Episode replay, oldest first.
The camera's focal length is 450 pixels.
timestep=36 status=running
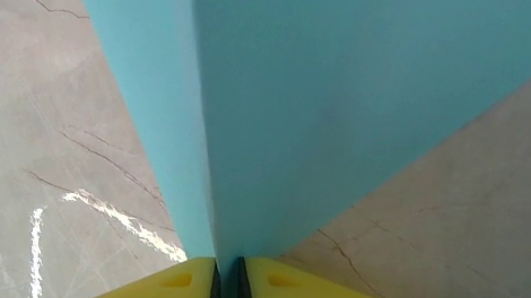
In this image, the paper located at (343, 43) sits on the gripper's right.
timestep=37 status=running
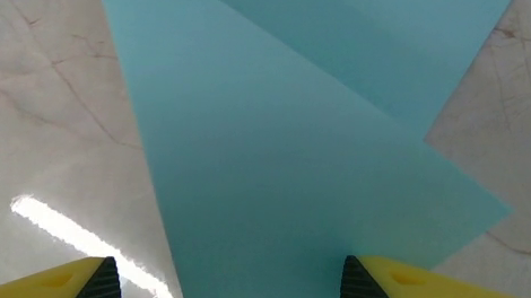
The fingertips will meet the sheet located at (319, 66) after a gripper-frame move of 2.3 centimeters to the right, 3.2 centimeters up and 4.2 centimeters forward.
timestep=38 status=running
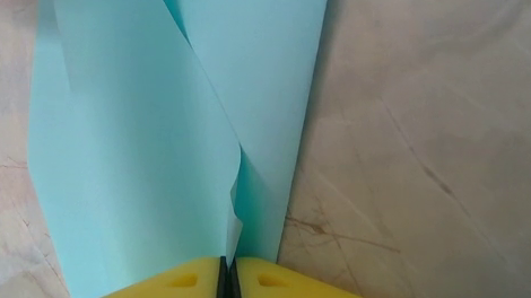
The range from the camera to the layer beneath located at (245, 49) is 8.1 centimeters.
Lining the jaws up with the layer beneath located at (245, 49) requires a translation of 0.3 centimeters to the right and 4.7 centimeters up.
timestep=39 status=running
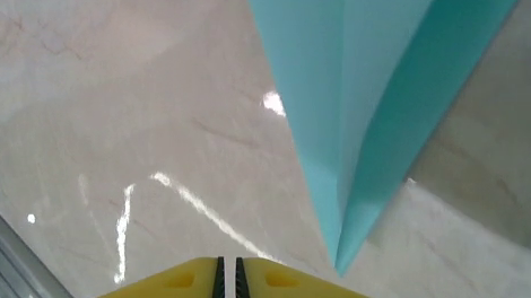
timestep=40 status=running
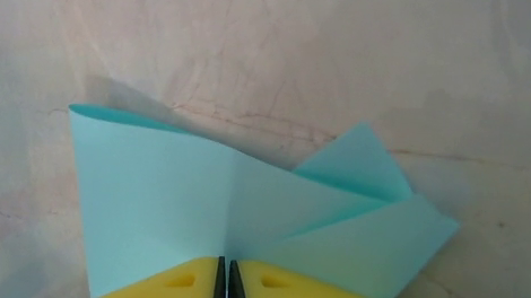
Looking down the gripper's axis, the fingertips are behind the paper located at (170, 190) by 1.1 centimeters.
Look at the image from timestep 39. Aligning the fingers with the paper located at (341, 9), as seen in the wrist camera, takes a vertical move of 4.7 centimeters up.
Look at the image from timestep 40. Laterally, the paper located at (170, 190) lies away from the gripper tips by 1.3 centimeters to the left.
